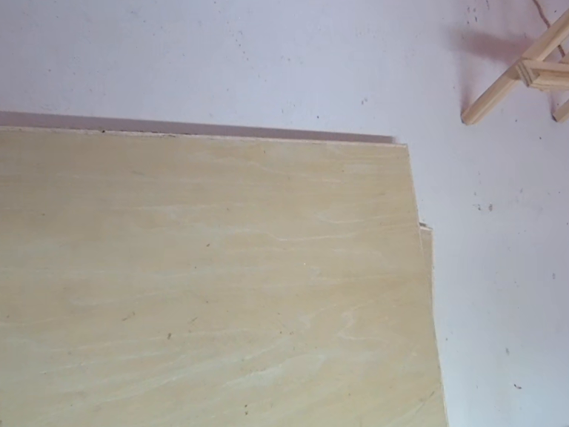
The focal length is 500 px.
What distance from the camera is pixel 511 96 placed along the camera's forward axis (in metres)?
0.571

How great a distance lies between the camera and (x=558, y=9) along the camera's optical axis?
673 millimetres

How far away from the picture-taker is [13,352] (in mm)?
241

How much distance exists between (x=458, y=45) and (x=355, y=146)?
0.213m

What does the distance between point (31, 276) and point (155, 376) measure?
8.3cm

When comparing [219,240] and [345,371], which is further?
[345,371]

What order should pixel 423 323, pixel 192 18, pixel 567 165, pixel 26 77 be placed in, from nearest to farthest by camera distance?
pixel 26 77 < pixel 192 18 < pixel 423 323 < pixel 567 165

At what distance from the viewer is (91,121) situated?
0.299 meters

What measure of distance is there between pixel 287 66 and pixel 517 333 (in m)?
0.343

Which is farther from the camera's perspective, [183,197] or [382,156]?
[382,156]

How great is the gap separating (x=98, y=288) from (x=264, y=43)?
21.2 cm

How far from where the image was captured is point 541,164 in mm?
584

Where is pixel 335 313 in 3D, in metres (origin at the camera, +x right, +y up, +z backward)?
(0.037, -0.068, -0.355)

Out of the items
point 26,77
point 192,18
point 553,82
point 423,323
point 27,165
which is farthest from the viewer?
point 553,82

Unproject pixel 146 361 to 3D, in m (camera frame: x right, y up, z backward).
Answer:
(-0.077, -0.078, -0.275)

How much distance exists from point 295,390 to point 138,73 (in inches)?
8.54

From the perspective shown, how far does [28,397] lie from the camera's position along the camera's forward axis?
0.791 feet

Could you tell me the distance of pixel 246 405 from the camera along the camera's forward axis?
0.995 feet

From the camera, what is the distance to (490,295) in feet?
1.600

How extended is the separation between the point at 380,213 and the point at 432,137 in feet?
0.403

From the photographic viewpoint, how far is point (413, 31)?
489 mm

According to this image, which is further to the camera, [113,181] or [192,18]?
[192,18]

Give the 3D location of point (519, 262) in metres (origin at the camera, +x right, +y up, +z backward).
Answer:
(0.250, -0.050, -0.527)
